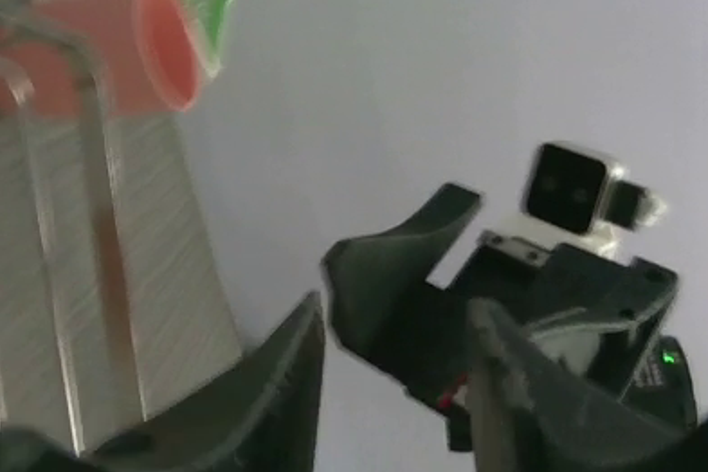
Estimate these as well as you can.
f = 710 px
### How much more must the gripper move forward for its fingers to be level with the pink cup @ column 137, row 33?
228 millimetres along the approach axis.

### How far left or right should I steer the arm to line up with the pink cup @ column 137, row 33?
140 millimetres to the left, roughly.

